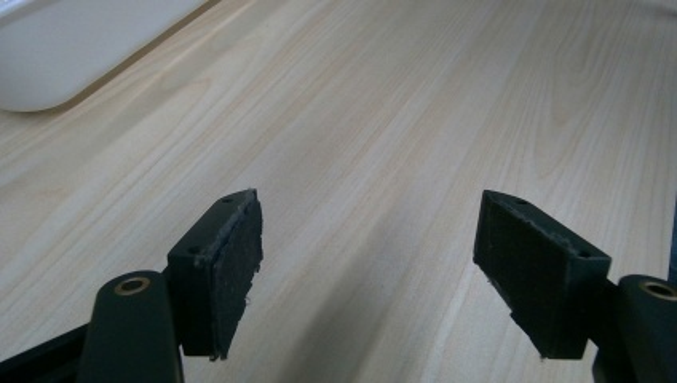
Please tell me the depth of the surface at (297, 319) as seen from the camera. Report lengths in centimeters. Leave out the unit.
13.4
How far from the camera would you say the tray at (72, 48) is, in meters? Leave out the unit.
0.145
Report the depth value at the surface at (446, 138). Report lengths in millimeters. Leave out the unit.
183
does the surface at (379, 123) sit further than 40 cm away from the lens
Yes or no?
no
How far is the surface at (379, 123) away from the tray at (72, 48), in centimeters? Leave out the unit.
14.1
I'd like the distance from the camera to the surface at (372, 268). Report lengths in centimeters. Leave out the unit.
14.6
